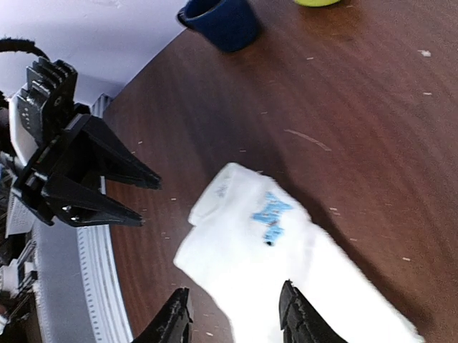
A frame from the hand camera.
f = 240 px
Question: Relative to the hand, does the cream off-white cloth hand towel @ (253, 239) fall on the left or right?
Answer: Right.

Question: Estimate how much forward motion is left before the fingertips come level with the cream off-white cloth hand towel.
Answer: Around 11.5 centimetres.

